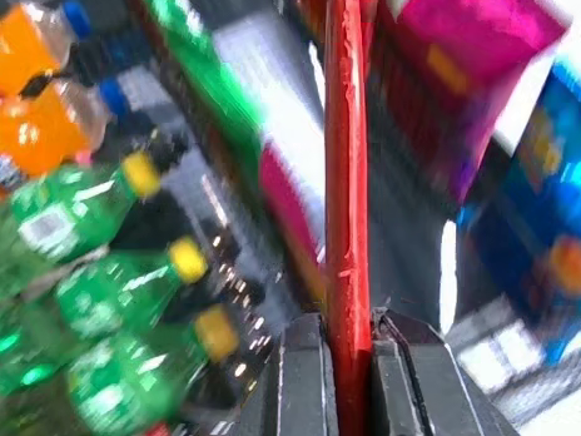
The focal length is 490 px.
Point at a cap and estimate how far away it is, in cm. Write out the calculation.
Location: (215, 332)
Endpoints: (200, 342), (232, 326)
Size in the image = sqrt((232 - 200)^2 + (342 - 326)^2) = 36 px
Actual size: about 2.2 cm
Distance = focal length * actual size / size in the image = 490 * 2.2 / 36 = 29.9 cm
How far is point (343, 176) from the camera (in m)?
0.082
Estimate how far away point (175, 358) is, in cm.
30.8
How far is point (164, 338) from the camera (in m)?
0.311
